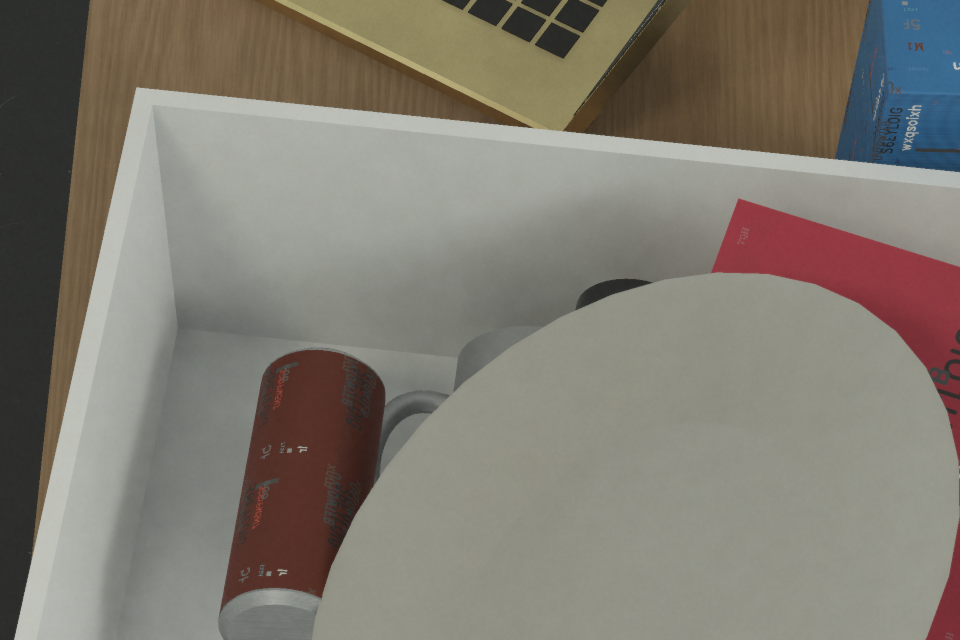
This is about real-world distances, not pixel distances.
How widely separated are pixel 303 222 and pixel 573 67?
215mm

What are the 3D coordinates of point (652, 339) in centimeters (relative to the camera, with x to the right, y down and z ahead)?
(6.7, 0.8, 111.6)

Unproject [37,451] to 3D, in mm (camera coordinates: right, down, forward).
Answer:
(-332, 99, 2157)

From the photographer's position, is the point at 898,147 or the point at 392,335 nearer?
the point at 898,147

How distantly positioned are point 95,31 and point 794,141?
345mm

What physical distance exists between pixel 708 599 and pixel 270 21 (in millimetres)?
485

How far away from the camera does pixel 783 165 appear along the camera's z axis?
1.161 metres

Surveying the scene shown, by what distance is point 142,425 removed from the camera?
1.234 m

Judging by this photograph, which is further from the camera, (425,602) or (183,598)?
(183,598)

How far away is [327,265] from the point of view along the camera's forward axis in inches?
49.35

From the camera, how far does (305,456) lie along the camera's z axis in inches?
45.53

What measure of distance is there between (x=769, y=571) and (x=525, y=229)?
0.782 ft

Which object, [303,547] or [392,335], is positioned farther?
[392,335]

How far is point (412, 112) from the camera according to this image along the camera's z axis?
54.49 inches

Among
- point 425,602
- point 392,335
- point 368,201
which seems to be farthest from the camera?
point 392,335

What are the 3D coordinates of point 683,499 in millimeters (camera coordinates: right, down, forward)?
(76, 67, 1075)

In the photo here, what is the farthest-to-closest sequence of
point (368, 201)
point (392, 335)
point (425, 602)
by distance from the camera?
point (392, 335)
point (368, 201)
point (425, 602)

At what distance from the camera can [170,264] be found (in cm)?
126.6

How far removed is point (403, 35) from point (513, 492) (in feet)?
1.138

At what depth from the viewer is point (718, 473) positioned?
107.3 cm

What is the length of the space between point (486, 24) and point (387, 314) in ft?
0.623

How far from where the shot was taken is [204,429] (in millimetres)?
1280

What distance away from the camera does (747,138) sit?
138.1cm
